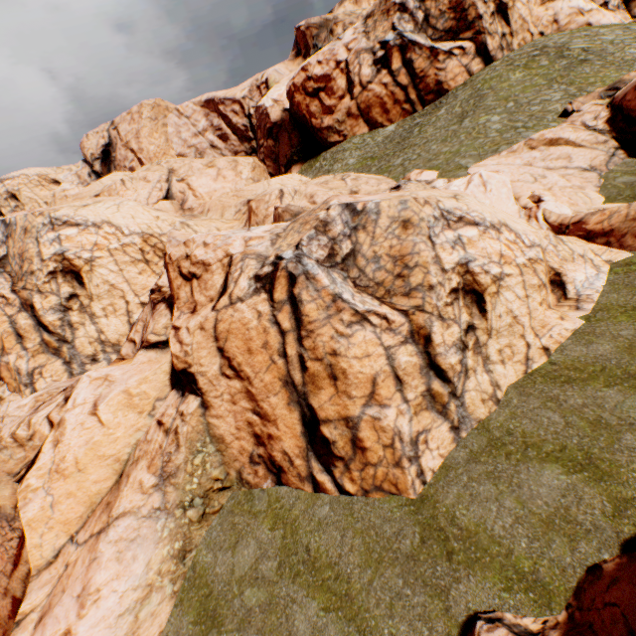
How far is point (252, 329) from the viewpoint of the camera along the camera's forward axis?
11.2m

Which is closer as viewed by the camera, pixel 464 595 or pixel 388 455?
pixel 464 595

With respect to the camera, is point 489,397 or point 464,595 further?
point 489,397

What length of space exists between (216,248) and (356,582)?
12204 mm

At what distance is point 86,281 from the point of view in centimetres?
2305

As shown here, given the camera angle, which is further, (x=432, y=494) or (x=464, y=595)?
(x=432, y=494)

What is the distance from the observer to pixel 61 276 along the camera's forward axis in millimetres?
22625

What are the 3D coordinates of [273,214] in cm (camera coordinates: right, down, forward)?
(-328, -771, 2361)

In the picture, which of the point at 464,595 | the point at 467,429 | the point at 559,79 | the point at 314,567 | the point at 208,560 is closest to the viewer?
the point at 464,595

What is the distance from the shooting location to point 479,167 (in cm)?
2108

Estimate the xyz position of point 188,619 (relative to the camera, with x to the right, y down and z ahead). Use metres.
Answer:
(-3.82, 8.88, 9.36)

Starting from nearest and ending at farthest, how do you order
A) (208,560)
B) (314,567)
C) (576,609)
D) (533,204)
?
(576,609)
(314,567)
(208,560)
(533,204)

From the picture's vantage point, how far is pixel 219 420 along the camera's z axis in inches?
473

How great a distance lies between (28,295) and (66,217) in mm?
6245

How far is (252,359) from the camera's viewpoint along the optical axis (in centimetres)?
1125

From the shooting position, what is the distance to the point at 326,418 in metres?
10.2

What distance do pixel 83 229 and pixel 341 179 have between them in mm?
20550

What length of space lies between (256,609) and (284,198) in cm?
2447

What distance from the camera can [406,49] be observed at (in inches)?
1517

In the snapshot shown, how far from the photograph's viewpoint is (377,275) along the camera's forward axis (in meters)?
10.7

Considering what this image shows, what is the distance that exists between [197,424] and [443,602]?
9.07 meters

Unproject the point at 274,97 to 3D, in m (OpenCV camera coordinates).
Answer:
(-7.20, -36.64, 52.94)

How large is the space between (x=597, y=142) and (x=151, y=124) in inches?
3126
